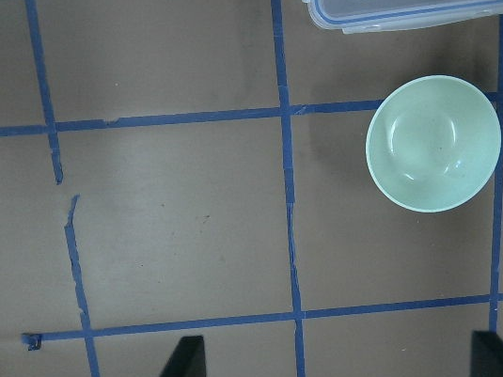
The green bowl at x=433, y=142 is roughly 5.3 inches across.
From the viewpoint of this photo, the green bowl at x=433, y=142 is 19.0 inches away.
